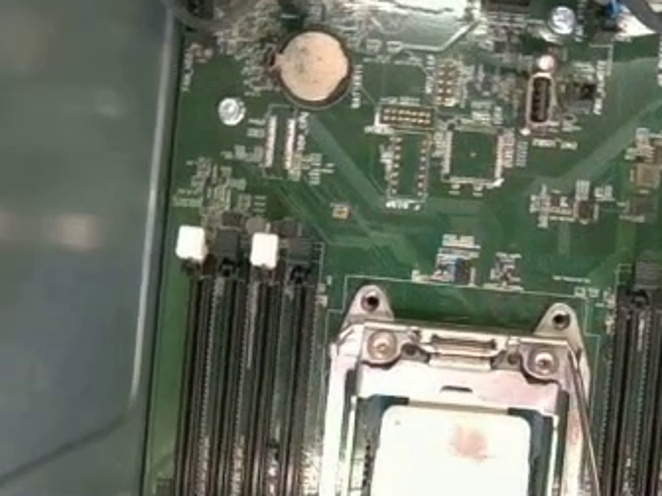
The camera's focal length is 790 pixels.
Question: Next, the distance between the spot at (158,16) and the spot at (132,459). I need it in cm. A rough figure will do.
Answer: 13 cm

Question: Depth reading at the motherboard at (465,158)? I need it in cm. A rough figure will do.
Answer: 23 cm

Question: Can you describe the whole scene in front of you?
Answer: I'm looking down at a green circuit board with a processor held in a metal socket frame near the bottom. Long dark memory slots run along both sides of the socket, and a round coin battery sits near the top. A plain grey-blue surface fills the left side of the view.

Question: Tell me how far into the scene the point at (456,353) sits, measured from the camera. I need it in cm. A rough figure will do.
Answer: 22 cm

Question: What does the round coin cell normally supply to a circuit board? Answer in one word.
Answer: Power

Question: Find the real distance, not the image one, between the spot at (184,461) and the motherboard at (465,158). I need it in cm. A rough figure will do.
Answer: 12 cm

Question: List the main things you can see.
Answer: Circuit board, processor, metal socket frame, memory slots, coin battery, grey-blue surface

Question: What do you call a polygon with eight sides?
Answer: A polygon with eight sides is called an octagon.

